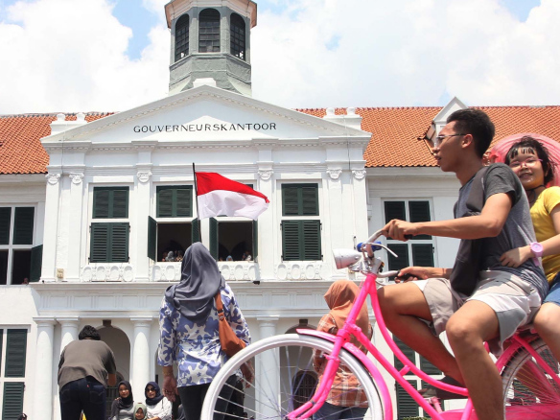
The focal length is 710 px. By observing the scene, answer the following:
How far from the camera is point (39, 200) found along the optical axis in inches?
782

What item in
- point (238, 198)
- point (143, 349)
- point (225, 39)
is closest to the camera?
point (238, 198)

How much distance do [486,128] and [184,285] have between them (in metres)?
2.41

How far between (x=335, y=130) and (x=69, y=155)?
7308mm

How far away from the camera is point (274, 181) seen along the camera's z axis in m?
19.5

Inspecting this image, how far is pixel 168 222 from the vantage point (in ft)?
63.0

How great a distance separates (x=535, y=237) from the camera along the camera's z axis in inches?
141

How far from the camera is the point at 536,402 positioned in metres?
3.52

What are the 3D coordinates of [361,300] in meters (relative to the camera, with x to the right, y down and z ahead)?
(0.38, 0.43, 3.43)

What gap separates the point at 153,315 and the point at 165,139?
490 cm

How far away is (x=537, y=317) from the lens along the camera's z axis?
3423 millimetres

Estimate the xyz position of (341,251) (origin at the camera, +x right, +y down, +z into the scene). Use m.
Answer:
(0.28, 0.19, 3.35)

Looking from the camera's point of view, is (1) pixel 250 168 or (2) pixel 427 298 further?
(1) pixel 250 168

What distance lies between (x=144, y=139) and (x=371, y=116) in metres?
8.81

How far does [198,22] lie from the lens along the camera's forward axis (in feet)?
78.4

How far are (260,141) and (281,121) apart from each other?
3.02 ft

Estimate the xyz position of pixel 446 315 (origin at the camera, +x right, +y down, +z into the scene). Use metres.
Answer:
(0.76, 0.49, 3.38)

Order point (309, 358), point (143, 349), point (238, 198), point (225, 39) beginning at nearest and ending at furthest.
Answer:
point (309, 358) < point (238, 198) < point (143, 349) < point (225, 39)

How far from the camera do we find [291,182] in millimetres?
19684

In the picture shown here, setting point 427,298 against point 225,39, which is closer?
point 427,298

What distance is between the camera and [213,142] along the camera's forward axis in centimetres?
1955

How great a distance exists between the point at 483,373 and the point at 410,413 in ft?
49.0

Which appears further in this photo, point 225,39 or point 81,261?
point 225,39
